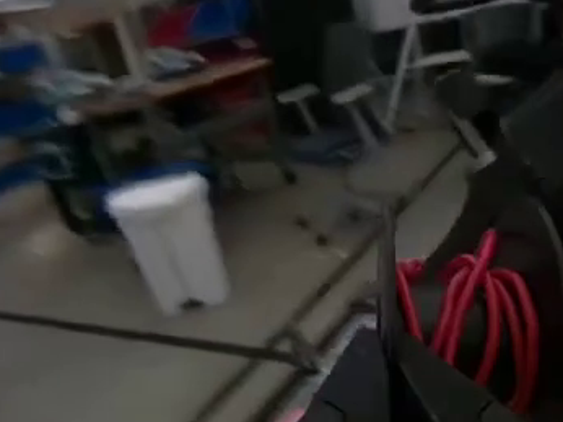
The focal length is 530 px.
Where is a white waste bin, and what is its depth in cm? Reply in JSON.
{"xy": [160, 212], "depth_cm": 236.3}
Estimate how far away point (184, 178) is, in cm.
252.5
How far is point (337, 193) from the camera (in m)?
3.836
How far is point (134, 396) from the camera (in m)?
2.086
